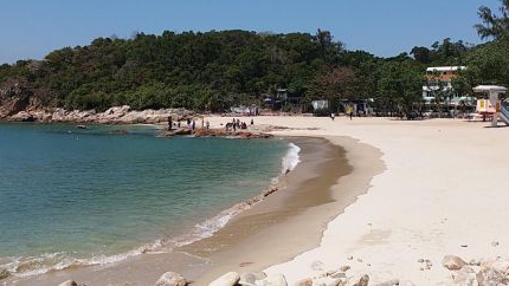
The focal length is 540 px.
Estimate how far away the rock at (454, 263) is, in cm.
810.2
